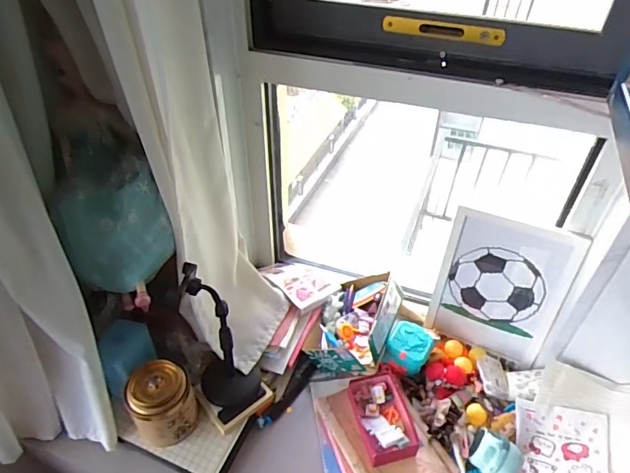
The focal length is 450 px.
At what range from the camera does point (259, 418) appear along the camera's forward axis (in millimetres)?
848

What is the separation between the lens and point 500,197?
87.24 inches

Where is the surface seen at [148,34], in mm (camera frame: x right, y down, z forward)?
(-216, -261, 578)

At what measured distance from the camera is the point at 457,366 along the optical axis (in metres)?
0.906

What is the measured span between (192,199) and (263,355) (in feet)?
1.109

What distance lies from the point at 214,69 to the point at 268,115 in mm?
162

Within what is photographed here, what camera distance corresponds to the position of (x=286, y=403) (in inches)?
35.10

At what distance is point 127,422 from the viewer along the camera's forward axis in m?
0.808

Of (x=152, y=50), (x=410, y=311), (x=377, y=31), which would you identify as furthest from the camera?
(x=410, y=311)

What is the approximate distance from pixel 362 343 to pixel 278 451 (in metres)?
0.262

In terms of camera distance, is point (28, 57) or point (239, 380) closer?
point (28, 57)

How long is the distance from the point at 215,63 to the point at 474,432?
804 millimetres

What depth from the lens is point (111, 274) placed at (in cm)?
75.4

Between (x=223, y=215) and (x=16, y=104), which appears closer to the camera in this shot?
(x=16, y=104)

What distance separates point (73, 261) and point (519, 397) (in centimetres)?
82.2

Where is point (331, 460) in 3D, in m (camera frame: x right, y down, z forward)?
(0.029, 0.401, 0.802)

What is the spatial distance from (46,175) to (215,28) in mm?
345

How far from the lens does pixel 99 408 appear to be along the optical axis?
77.4 cm

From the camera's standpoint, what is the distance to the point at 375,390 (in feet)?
2.768

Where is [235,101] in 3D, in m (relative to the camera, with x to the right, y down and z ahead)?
(-0.146, -0.249, 0.828)

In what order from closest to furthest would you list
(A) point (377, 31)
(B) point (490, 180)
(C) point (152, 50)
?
(C) point (152, 50)
(A) point (377, 31)
(B) point (490, 180)

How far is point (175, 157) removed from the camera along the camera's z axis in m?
0.682

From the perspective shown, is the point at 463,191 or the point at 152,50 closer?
the point at 152,50
